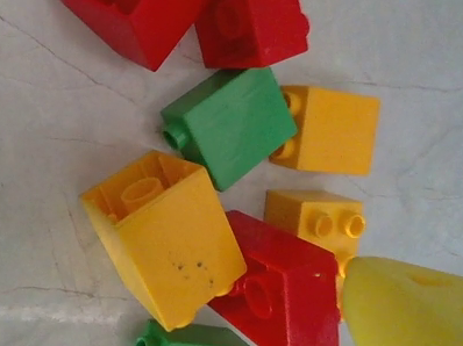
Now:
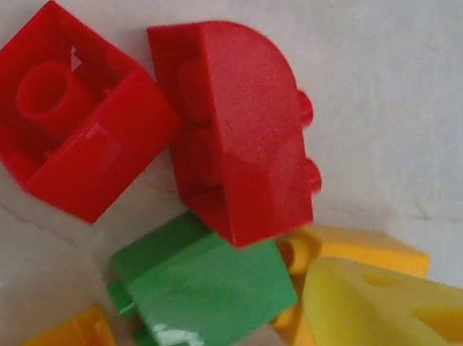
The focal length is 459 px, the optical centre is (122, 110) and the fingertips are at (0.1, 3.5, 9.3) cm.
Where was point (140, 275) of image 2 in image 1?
[195, 106]
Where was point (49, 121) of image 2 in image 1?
out of view
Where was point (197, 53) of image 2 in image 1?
out of view
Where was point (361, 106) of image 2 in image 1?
out of view
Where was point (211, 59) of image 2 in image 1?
out of view
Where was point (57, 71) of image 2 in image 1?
out of view
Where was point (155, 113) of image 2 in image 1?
out of view
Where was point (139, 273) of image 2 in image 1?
[193, 105]
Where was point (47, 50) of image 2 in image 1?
out of view
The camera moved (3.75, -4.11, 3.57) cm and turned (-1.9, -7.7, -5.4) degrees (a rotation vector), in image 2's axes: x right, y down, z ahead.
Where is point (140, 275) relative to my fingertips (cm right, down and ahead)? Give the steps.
Match in image 1: (195, 106)
Lens distortion: small
Without the rotation = (195, 106) rotated by (1.9, 7.7, 5.4) degrees = (261, 100)
Shift in y = 100 - 275 = -175 px
Pixels from centre = 100 - 110 = -10 px
Depth = (focal length * move down - pixels from centre * move ahead) / shift = (459 * (-4.11) - (-10) * 3.57) / (-175) = (-1886.49 - (-35.7)) / (-175) = -1850.79 / (-175) = 10.6 cm
Right of the camera = (x - centre x) * depth / focal length = (140 - 122) * 10.6 / 459 = 0.4 cm
Down from the camera = (y - centre y) * depth / focal length = (275 - 110) * 10.6 / 459 = 3.8 cm
From the fingertips = (right, down, depth) - fingertips = (0.4, 3.8, 10.6) - (0.1, 3.5, 9.3) = (0.3, 0.3, 1.3) cm
Between the fingers? maybe
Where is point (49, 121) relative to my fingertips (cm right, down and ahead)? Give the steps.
Match in image 1: out of view, so can't triangulate
Estimated depth ~ 9.0 cm
Right of the camera = (x - centre x) * depth / focal length = (49 - 122) * 9.0 / 459 = -1.4 cm
Down from the camera = (y - centre y) * depth / focal length = (121 - 110) * 9.0 / 459 = 0.2 cm
From the fingertips = (right, down, depth) - fingertips = (-1.4, 0.2, 9.0) - (0.1, 3.5, 9.3) = (-1.5, -3.3, -0.3) cm
Between the fingers? no
